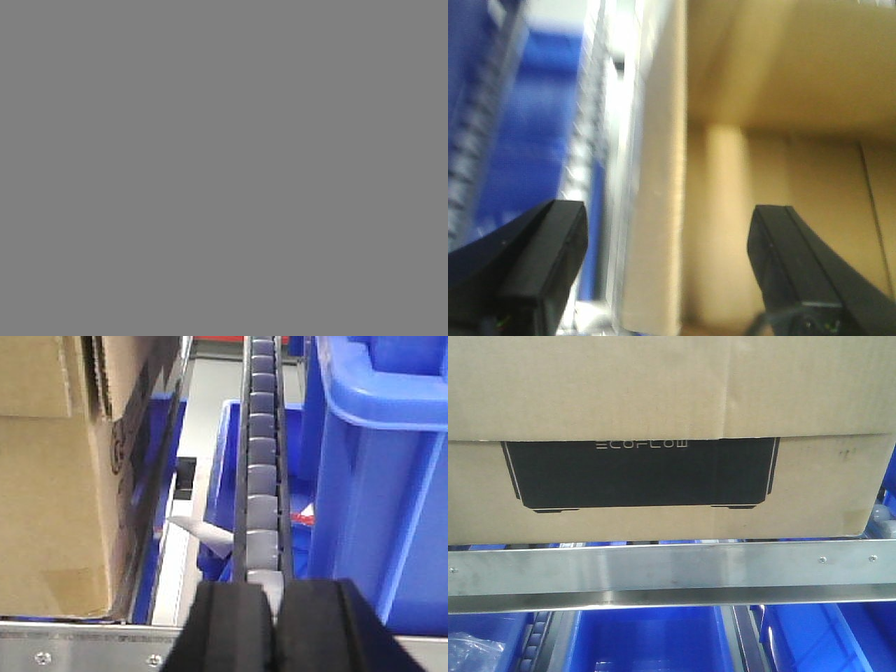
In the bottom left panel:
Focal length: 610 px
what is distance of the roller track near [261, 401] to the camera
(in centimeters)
The depth is 57.3 cm.
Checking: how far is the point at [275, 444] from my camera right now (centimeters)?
Roughly 52.0 cm from the viewpoint.
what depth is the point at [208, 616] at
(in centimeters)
10.1 cm.
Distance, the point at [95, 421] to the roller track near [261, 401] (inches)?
approx 12.8 in
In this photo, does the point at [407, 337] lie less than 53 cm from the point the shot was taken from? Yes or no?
Yes.
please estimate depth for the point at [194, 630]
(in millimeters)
The camera is 98 mm from the point at [194, 630].
